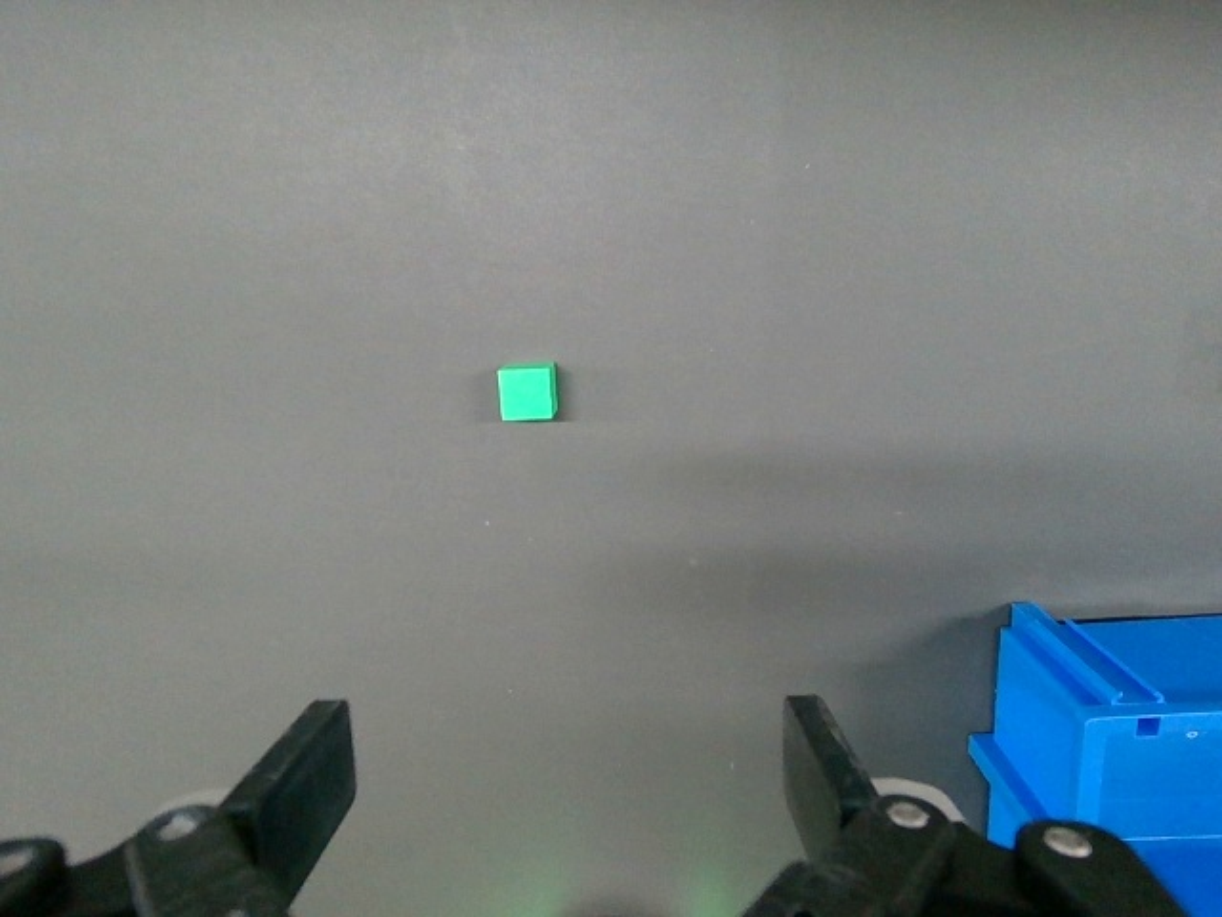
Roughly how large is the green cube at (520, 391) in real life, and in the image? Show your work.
Actual size ≈ 4.4 cm
Opposite edges: (497, 391), (560, 391)
Size in pixels = 560 − 497 = 63 px
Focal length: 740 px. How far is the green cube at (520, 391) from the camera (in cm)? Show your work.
Depth = focal length × actual size / size in pixels = 740 × 4.4 / 63 = 51.7 cm
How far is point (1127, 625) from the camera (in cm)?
55.4
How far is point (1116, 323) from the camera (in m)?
0.51
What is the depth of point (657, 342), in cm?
52.5
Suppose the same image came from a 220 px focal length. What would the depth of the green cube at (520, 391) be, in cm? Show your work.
Depth = focal length × actual size / size in pixels = 220 × 4.4 / 63 = 15.4 cm
